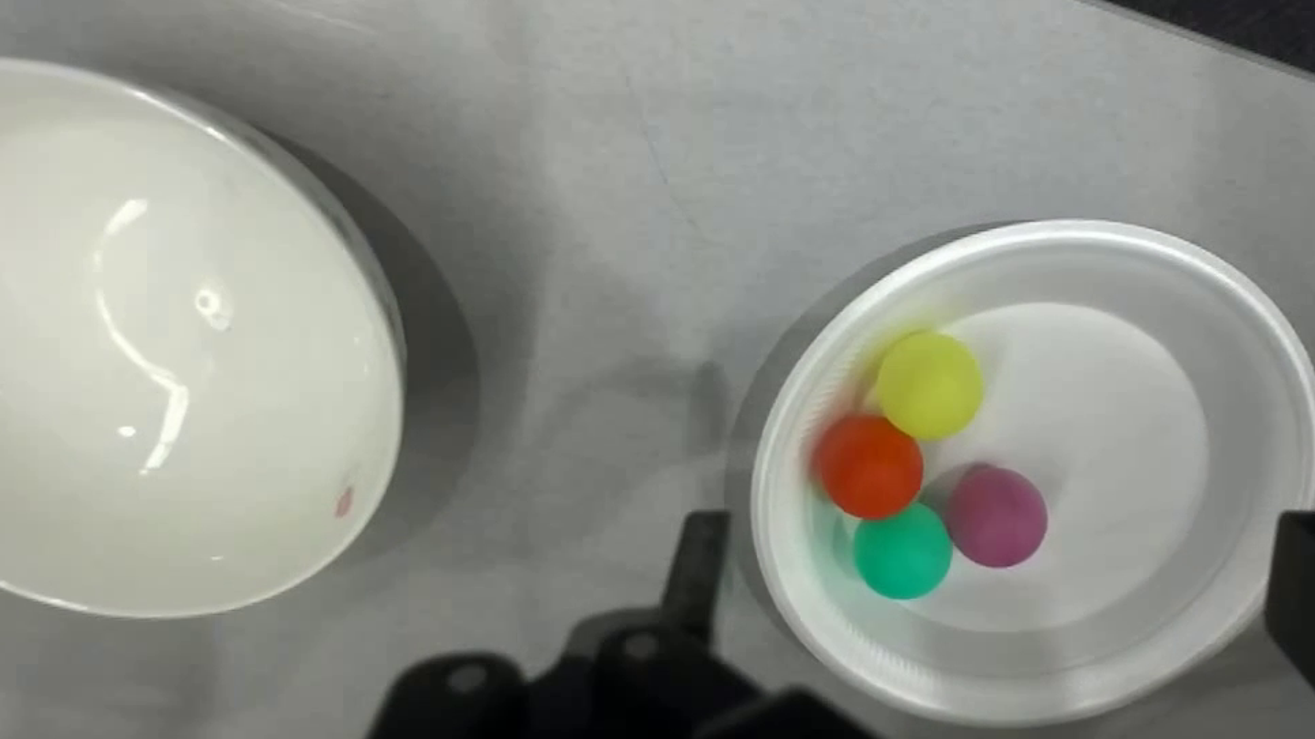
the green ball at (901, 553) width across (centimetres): 3.8
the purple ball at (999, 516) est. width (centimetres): 3.9
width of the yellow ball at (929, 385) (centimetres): 4.2
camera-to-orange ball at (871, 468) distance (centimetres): 37.2
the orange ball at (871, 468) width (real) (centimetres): 4.3
